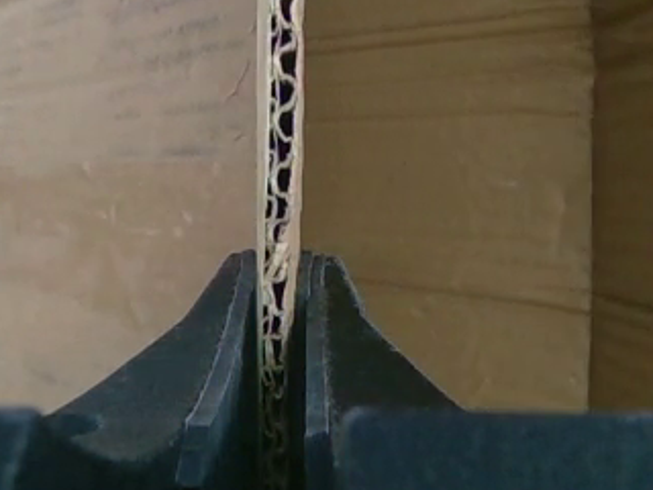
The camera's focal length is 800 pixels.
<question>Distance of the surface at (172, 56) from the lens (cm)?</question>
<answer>Around 16.8cm.</answer>
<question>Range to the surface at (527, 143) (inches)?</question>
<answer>Roughly 10.2in.</answer>
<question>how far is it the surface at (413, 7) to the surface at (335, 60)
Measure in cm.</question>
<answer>I'd say 3.6cm.</answer>
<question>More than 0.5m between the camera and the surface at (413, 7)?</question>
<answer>Nope</answer>
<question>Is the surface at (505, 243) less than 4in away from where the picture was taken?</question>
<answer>Nope</answer>
